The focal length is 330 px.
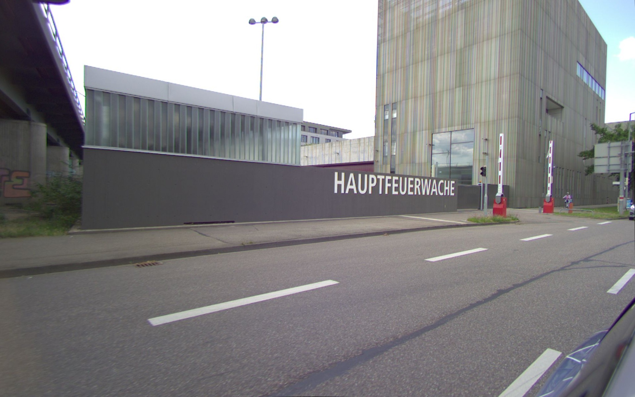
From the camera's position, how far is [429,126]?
38.9m

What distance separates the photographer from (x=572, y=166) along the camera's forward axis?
142 feet

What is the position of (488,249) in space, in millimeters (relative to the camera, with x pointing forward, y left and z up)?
(9154, -4887, -1480)

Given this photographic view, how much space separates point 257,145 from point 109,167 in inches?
213

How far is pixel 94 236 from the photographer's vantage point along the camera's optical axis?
9.03m

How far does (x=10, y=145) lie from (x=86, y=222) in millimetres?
14029

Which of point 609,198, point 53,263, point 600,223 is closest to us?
point 53,263

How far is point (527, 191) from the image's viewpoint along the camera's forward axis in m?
33.3

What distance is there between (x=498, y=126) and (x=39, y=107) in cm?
3878

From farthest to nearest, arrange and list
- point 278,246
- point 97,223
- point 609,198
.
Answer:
point 609,198, point 97,223, point 278,246

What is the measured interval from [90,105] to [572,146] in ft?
172

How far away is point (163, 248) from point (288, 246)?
10.5 ft

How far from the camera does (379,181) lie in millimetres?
18554

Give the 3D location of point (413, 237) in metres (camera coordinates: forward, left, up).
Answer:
(11.39, -3.48, -1.44)

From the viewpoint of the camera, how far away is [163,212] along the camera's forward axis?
11.3 metres

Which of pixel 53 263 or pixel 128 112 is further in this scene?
pixel 128 112

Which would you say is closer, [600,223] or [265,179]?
[265,179]

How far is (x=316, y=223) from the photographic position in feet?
46.3

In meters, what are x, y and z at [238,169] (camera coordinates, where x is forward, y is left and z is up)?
(13.07, 2.99, 0.96)

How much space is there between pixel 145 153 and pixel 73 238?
3.36 m

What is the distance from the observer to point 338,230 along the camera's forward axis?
1169 centimetres

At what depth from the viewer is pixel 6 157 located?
18.6 meters

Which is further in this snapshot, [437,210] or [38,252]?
[437,210]
